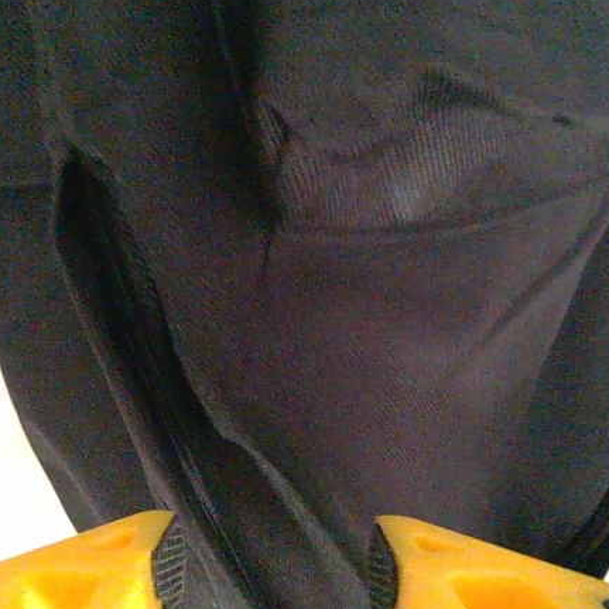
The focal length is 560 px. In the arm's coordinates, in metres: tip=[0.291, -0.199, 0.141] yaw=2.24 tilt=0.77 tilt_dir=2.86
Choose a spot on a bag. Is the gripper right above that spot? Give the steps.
Bag: at (327, 262)
Spot straight below the gripper: (202, 502)
Error right in the image ≈ 0.024 m
Error up in the image ≈ 0.050 m
Image right, in the arm's axes = (cos(yaw), sin(yaw)) = (cos(2.24), sin(2.24)) = (-0.620, 0.784)
Image up, in the arm's axes = (-sin(yaw), cos(yaw)) = (-0.784, -0.620)
Move = error right * image right + error up * image up = 0.024 * (-0.620, 0.784) + 0.050 * (-0.784, -0.620) = (-0.054, -0.012) m
New position = tip + move = (0.291, -0.199) + (-0.054, -0.012) = (0.237, -0.211) m
Length of the move = sqrt((-0.054)^2 + (-0.012)^2) = 0.055 m
Lined up (within 0.02 m)? 0.055 >= 0.02, so no
